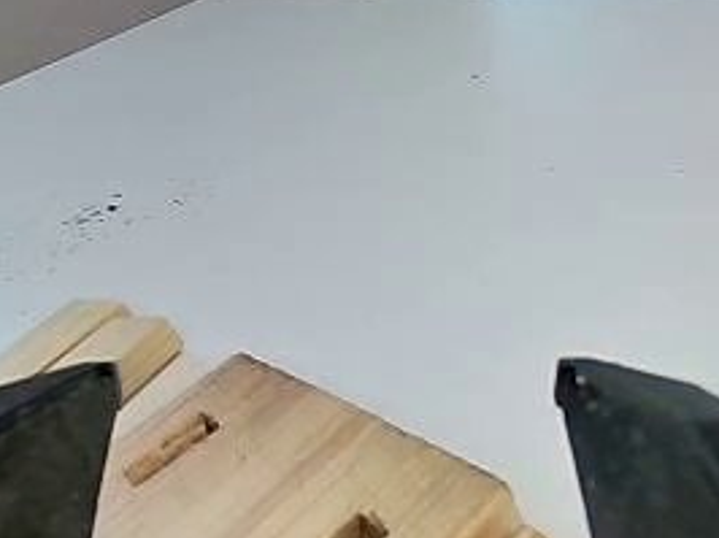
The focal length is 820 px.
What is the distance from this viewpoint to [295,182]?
0.476m

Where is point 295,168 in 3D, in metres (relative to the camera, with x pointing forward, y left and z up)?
(0.495, 0.038, 0.059)

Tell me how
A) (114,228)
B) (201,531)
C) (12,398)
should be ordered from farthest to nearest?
(114,228) > (201,531) > (12,398)

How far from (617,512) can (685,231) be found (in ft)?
0.854

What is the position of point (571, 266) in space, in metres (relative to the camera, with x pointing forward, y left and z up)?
(0.326, -0.084, 0.001)

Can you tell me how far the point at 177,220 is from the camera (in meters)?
0.480

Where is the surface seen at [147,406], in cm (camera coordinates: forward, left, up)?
(32.7, 8.5, -5.6)

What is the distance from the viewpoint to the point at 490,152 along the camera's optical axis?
0.433 meters

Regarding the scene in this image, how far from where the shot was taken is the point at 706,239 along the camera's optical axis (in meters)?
0.313

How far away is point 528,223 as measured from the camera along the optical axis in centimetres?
36.3

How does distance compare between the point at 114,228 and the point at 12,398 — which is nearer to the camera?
the point at 12,398

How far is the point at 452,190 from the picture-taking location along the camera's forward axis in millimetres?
410

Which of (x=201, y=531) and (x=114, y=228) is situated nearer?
(x=201, y=531)

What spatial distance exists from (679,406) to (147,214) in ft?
1.489

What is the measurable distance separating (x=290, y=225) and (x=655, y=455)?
366mm

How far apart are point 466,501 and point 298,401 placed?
74 millimetres

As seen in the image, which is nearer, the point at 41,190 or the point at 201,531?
the point at 201,531

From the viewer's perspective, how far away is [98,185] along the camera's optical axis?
56.7 centimetres

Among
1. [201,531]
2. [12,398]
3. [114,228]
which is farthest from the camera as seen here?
[114,228]

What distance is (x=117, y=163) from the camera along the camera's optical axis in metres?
0.588

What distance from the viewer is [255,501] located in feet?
0.730

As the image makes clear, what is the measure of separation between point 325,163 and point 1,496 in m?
0.425

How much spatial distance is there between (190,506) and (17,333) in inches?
8.99
